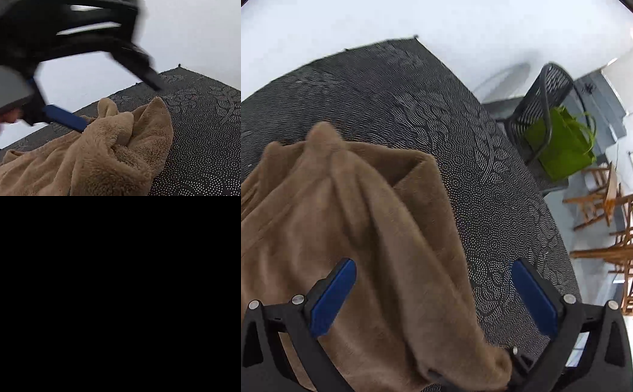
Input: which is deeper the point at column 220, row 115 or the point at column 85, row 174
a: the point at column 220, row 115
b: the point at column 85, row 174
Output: a: the point at column 220, row 115
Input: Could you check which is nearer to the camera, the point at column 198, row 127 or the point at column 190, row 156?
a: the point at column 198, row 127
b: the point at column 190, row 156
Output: b: the point at column 190, row 156
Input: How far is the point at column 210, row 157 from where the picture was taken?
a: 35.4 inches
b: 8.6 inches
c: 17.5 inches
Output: b: 8.6 inches
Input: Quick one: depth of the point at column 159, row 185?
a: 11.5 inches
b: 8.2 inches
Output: b: 8.2 inches
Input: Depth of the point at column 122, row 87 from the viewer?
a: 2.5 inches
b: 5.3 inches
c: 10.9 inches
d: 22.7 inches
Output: d: 22.7 inches
